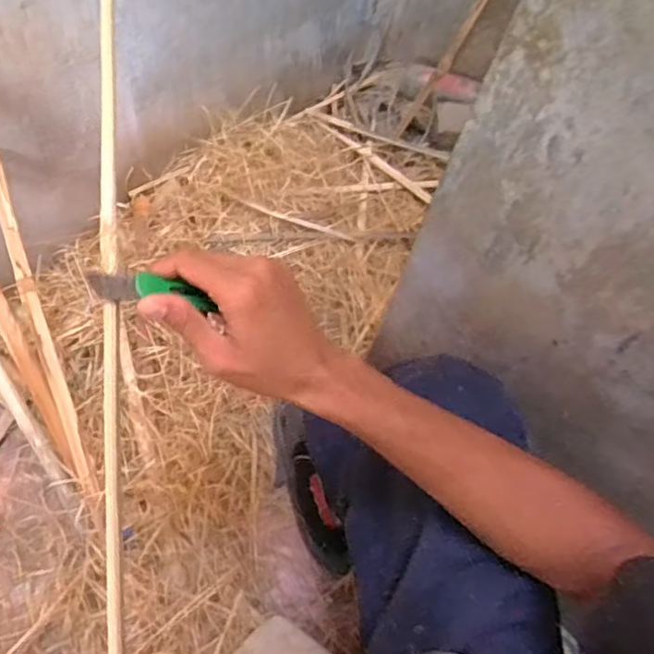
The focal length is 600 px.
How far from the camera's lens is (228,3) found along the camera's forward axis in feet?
3.271

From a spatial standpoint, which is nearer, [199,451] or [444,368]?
[444,368]

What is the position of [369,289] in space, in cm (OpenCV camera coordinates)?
(6.9, -7.5, 113.9)

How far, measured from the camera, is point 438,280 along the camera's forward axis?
2.367 feet

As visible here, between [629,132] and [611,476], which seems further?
[611,476]

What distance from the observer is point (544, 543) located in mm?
473

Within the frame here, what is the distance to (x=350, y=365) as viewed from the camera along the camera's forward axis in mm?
430

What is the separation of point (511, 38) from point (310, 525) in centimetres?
77.4

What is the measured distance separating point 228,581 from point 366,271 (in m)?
0.579

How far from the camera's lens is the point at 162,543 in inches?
34.15

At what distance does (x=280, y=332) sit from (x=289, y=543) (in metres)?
0.680

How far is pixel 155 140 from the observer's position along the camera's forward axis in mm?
1096

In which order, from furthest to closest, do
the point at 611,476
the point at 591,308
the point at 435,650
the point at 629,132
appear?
the point at 611,476
the point at 591,308
the point at 435,650
the point at 629,132

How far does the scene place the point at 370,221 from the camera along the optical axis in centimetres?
124.5

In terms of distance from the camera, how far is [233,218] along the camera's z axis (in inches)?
45.72

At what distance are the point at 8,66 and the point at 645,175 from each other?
2.547 feet

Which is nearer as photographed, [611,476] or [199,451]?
[611,476]

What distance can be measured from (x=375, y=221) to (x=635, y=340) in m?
0.713

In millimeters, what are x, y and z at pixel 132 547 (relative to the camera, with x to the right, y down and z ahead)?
(-278, 304, 853)

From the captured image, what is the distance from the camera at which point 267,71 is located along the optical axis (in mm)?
1212

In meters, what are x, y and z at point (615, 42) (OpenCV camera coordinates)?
(0.194, -0.199, 0.439)

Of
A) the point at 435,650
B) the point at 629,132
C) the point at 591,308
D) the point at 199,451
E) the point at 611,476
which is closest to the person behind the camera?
the point at 629,132

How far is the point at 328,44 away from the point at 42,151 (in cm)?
71.5
